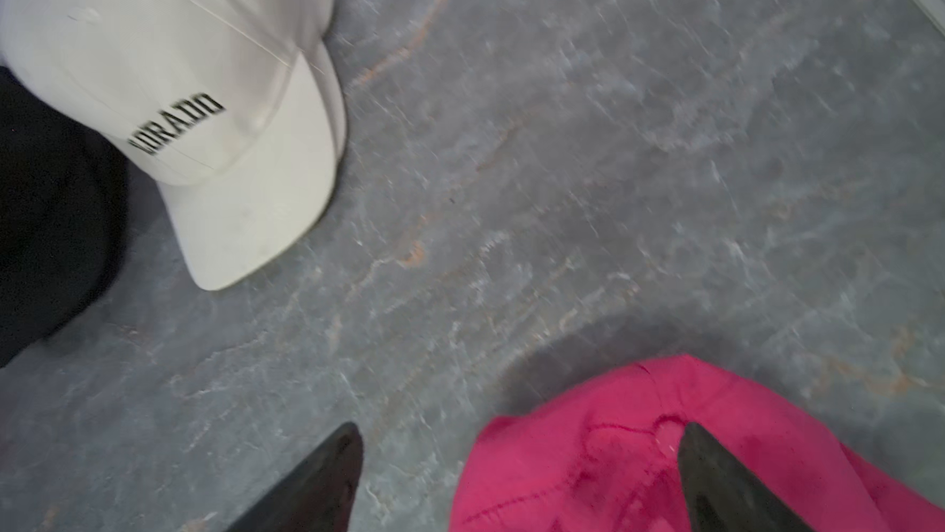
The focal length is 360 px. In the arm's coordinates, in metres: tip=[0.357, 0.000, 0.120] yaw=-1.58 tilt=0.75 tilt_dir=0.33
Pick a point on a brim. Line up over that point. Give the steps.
Brim: pixel (244, 215)
Spot straight below the gripper: (565, 401)
Error right in the image ≈ -0.239 m
Error up in the image ≈ 0.105 m
Image right, in the arm's axes = (cos(yaw), sin(yaw)) = (cos(-1.58), sin(-1.58)) = (-0.009, -1.000)
Image up, in the arm's axes = (-sin(yaw), cos(yaw)) = (1.000, -0.009)
Move = error right × image right + error up × image up = -0.239 × (-0.009, -1.000) + 0.105 × (1.000, -0.009) = (0.107, 0.238) m
Target = tip + move = (0.357, 0.000) + (0.107, 0.238) = (0.464, 0.238) m
Distance to move = √(0.107² + 0.238²) = 0.261 m
Lined up before the move (within 0.02 m)? 0.261 ≥ 0.02, so no
